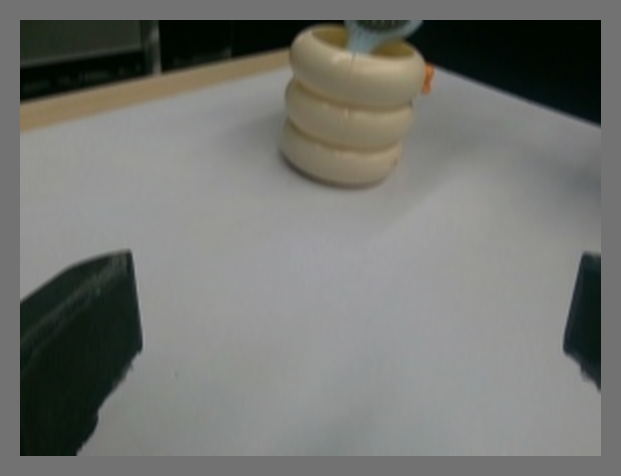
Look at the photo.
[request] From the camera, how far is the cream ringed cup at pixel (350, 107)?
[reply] approx. 306 millimetres
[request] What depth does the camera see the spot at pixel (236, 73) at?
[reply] approx. 566 millimetres
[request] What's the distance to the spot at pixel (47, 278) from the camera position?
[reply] approx. 231 millimetres
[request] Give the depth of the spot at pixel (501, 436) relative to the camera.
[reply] approx. 201 millimetres
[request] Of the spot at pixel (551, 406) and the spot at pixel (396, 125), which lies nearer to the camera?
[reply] the spot at pixel (551, 406)
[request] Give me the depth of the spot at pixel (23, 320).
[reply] approx. 61 millimetres
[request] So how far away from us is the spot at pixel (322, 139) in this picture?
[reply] approx. 323 millimetres
